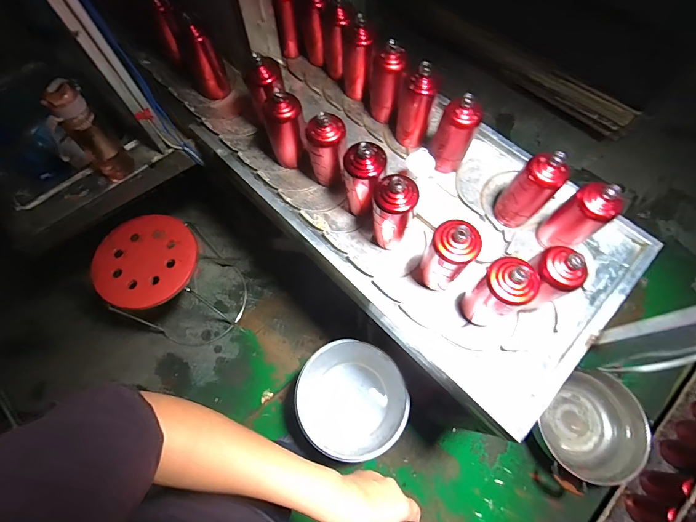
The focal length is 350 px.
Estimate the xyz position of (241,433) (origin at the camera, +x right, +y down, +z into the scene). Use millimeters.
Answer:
(-105, 170, 345)

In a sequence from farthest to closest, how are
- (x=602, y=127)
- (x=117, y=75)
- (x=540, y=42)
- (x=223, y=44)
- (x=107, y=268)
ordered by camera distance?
1. (x=540, y=42)
2. (x=602, y=127)
3. (x=107, y=268)
4. (x=223, y=44)
5. (x=117, y=75)

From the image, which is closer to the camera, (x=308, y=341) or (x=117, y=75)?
(x=117, y=75)

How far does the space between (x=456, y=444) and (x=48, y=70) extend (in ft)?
5.848

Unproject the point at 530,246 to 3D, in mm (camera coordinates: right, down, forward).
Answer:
(404, -32, 775)

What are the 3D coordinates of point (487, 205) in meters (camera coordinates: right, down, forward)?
(0.324, -0.128, 0.817)

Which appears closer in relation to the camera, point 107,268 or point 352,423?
point 107,268

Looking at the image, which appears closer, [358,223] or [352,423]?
[358,223]

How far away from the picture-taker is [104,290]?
1040 mm

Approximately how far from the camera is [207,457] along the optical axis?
32.1 centimetres

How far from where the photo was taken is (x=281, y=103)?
718 mm

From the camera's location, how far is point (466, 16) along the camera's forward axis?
1.911m

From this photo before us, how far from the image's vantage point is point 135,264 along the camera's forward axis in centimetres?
106.7

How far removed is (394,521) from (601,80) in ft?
7.564

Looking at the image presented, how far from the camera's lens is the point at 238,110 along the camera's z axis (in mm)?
945

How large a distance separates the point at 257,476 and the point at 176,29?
101.2 centimetres

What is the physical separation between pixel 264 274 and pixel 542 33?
6.420ft

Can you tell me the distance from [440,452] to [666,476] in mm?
653

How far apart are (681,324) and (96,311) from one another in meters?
1.930

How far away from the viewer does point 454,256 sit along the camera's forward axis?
602 millimetres

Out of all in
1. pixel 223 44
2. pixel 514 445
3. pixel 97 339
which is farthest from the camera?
pixel 97 339

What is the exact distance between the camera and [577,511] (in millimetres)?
1147

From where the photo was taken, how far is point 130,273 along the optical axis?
106.2 cm
